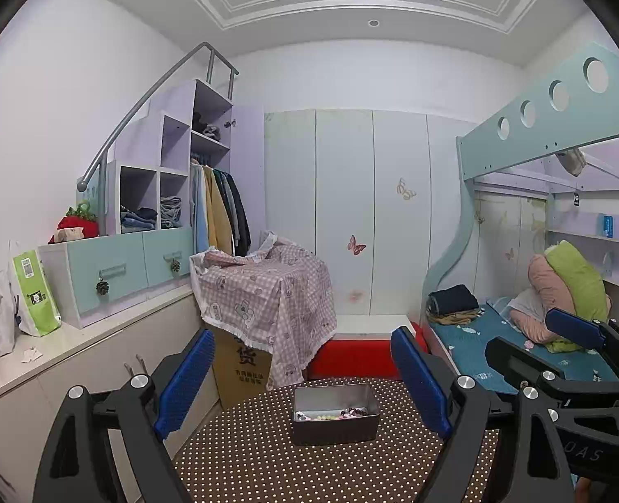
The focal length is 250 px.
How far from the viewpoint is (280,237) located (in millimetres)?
1729

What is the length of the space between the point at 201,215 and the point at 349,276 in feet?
3.47

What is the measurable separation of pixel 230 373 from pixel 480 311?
1.68 metres

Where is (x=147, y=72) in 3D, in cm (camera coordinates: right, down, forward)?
(-102.8, -117.6, 108.0)

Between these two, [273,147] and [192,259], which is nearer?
[192,259]

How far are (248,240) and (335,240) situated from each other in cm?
59.1

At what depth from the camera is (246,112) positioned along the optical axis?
1.63 m

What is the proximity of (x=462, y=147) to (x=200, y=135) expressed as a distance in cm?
170.3

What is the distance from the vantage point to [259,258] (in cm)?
161.2

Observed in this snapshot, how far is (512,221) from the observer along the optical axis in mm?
1469

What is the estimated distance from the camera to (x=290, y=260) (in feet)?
4.93

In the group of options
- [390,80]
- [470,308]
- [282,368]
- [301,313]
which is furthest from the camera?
[390,80]

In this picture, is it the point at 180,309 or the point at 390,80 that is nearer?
the point at 180,309

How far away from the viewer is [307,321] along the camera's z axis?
50.27 inches

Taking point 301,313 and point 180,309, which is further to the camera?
point 301,313

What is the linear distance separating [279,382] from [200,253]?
0.68 m

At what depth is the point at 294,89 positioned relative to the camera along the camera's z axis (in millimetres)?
1646

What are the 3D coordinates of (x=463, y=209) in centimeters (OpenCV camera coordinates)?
(107.6, -30.3, 153.3)

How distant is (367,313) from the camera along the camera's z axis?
177.0cm

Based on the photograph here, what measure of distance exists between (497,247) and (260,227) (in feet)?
5.76

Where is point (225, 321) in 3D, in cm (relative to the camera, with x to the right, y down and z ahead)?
(-38.5, 31.8, 109.1)

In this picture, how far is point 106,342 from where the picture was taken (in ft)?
1.92

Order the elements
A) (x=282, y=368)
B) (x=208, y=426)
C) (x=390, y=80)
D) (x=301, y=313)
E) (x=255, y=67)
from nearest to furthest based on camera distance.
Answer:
(x=208, y=426) → (x=282, y=368) → (x=301, y=313) → (x=390, y=80) → (x=255, y=67)
